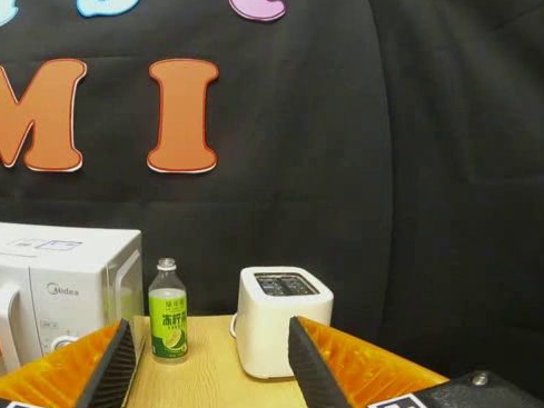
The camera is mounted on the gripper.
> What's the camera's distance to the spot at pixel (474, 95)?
Approx. 64.9 cm
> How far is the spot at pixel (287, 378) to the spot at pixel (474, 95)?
Approx. 71.0 cm
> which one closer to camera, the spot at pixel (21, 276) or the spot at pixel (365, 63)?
The spot at pixel (21, 276)
